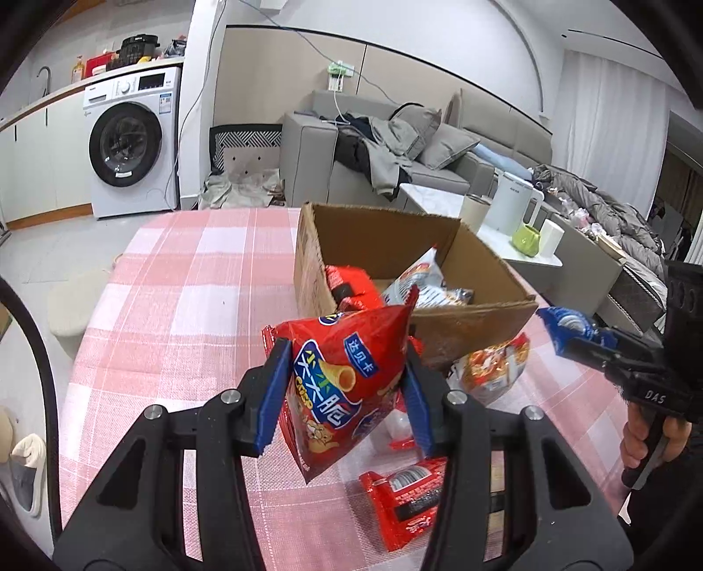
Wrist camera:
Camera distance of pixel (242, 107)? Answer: Along the camera's viewing axis, pixel (242, 107) is 72.2 in out.
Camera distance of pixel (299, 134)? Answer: Along the camera's viewing axis, pixel (299, 134) is 52.0 in out.
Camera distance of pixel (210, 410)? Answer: Along the camera's viewing axis, pixel (210, 410) is 2.6 in out.
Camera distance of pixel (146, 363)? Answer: Along the camera's viewing axis, pixel (146, 363) is 9.4 in out.
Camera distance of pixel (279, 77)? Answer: Along the camera's viewing axis, pixel (279, 77) is 69.2 in out.
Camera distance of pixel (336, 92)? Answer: Along the camera's viewing axis, pixel (336, 92) is 75.0 in out.
